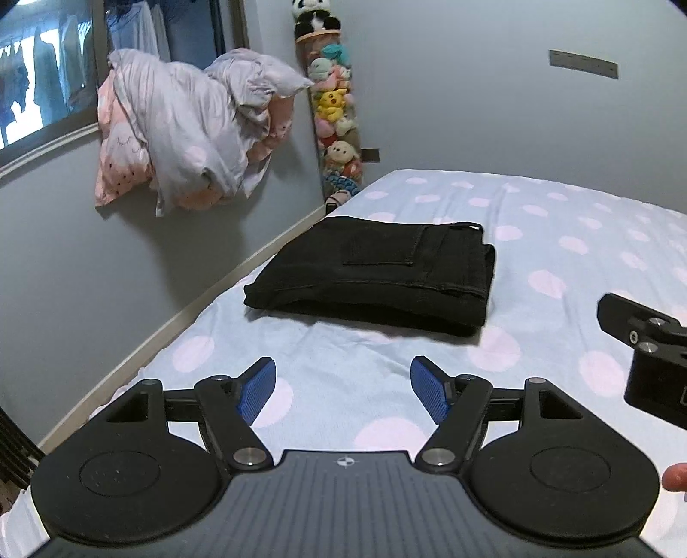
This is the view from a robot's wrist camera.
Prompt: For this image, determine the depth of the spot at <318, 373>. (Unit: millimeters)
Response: 330 mm.

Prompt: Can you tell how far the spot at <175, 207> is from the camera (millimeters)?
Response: 1111 mm.

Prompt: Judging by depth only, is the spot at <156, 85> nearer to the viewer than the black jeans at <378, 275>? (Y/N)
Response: N.

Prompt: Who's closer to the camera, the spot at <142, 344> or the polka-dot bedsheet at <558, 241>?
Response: The polka-dot bedsheet at <558, 241>.

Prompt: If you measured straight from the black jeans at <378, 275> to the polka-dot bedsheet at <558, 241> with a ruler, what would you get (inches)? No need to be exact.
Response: 11 in.

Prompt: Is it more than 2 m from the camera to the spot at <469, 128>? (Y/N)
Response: N.

